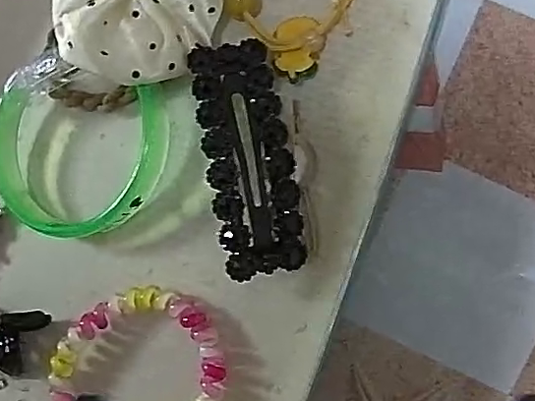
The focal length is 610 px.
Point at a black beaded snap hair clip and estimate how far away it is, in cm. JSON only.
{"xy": [250, 155], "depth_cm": 19.5}
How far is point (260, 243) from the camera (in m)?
0.196
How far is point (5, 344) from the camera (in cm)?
21.4
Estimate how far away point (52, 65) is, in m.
0.212
